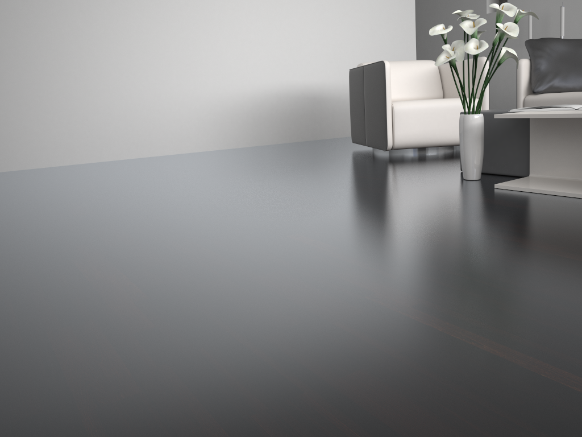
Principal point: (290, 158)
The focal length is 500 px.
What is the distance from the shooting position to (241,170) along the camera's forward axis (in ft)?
10.4

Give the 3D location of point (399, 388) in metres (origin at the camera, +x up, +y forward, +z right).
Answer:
(-0.32, 0.70, 0.15)

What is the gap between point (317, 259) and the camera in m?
1.30

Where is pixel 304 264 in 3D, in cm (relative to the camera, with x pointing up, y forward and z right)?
(-27, 126, 3)

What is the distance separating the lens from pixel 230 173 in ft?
9.93

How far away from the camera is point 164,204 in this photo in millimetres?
2151

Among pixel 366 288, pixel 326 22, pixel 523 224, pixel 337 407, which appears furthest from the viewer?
pixel 326 22

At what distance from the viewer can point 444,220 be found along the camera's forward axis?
5.36 feet

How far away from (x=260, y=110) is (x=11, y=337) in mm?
4113

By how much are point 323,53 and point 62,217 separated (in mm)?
3825

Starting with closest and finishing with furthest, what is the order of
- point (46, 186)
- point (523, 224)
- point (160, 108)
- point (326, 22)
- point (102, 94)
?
point (523, 224), point (46, 186), point (102, 94), point (160, 108), point (326, 22)

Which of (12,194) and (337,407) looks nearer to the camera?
(337,407)

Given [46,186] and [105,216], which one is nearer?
[105,216]

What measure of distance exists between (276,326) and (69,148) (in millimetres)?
3569

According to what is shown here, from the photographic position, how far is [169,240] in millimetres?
1551

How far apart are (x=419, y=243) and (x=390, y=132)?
6.69 feet

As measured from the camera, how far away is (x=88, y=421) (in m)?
0.66

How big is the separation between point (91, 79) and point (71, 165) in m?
0.72

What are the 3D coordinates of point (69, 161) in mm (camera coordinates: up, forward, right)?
(-24, 4014, -1780)

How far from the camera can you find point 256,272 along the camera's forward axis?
1.22 meters

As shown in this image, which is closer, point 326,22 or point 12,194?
point 12,194

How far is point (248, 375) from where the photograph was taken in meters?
0.76

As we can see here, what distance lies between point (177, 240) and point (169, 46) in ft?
10.5
